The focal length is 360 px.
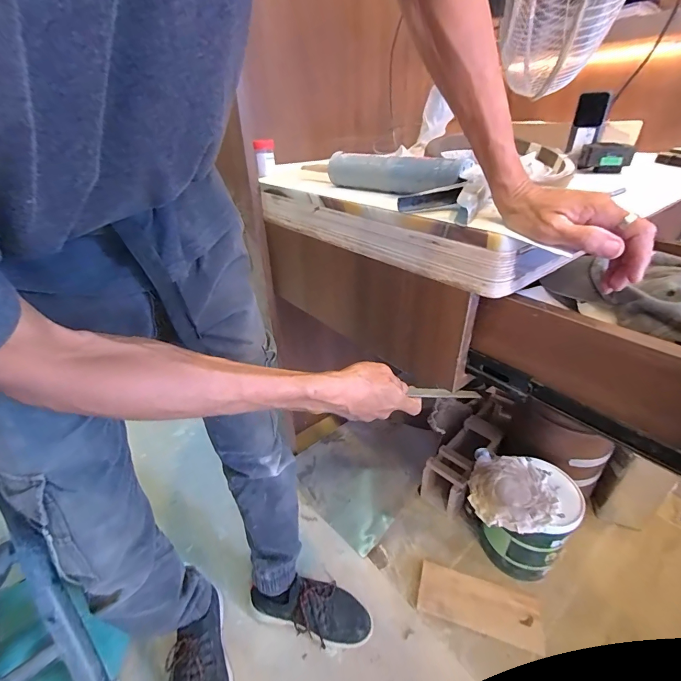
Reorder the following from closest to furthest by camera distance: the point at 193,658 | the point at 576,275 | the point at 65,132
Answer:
1. the point at 65,132
2. the point at 576,275
3. the point at 193,658

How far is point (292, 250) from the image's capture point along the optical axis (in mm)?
689

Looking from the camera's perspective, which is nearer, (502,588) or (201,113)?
(201,113)

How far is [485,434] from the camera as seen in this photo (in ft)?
3.342

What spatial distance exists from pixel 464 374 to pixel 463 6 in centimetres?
38.3

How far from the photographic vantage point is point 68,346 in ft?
0.902

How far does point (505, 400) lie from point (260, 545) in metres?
0.809

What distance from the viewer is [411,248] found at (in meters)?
0.461

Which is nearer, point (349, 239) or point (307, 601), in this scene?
point (349, 239)

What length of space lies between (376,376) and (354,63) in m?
0.794

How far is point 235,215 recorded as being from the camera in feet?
1.575

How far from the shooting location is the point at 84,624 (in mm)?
494

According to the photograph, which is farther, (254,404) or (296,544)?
(296,544)

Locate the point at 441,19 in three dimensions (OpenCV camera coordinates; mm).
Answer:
(88, -280, 314)

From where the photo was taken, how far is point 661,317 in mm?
421

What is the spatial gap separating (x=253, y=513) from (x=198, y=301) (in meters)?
0.409

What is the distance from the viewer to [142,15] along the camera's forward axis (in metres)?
0.186

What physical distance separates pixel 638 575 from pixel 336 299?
36.10 inches

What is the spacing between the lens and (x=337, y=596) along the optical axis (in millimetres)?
740

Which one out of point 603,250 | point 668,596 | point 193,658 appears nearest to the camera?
point 603,250

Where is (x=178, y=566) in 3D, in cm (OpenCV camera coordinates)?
(-27.0, 37.7, 60.0)

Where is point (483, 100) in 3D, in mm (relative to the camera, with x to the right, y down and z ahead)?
(134, -226, 338)

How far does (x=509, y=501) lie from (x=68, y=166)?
83.5cm
